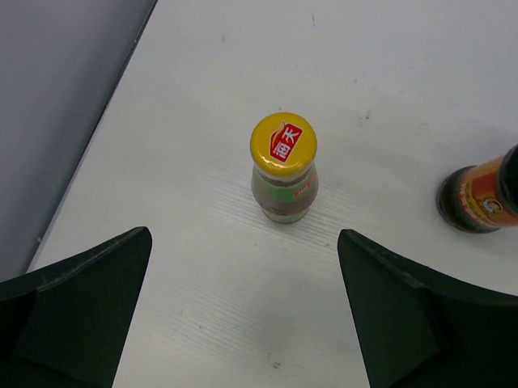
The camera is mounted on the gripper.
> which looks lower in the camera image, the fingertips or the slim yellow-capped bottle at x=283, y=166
the fingertips
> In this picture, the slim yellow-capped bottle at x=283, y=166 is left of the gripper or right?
right
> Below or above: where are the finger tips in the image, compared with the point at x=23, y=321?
above
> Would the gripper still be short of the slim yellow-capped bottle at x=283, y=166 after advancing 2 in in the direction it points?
no
